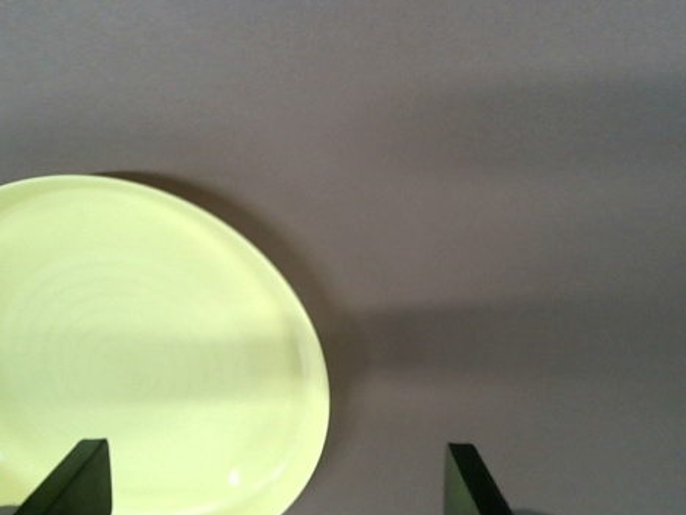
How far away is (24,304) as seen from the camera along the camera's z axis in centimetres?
23.5

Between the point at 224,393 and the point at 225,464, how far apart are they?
0.038 m

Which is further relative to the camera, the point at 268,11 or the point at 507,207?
the point at 507,207

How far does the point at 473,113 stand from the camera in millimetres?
204

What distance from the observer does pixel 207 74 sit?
0.202m

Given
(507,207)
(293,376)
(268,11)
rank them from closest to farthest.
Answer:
1. (268,11)
2. (507,207)
3. (293,376)

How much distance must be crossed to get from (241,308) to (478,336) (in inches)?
3.83

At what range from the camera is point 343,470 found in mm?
261

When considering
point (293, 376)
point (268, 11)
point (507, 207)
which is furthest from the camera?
point (293, 376)

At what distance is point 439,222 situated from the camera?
0.219 m

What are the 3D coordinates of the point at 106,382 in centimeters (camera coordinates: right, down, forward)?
(-10.5, 5.5, 24.7)

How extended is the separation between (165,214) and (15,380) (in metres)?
0.111

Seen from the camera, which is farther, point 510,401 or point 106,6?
point 510,401

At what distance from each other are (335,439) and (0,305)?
0.156 meters

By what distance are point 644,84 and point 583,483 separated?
0.565 ft

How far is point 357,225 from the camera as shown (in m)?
0.220

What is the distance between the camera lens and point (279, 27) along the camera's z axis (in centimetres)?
19.6

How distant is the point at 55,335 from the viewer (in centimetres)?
24.0

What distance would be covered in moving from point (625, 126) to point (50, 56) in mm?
209

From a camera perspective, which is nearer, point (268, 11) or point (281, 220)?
point (268, 11)

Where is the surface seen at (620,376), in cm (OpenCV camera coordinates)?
(11.5, 4.9, 23.9)

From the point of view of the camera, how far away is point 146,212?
0.217 meters

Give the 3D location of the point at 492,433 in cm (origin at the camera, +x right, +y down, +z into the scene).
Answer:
(6.5, 7.7, 25.1)
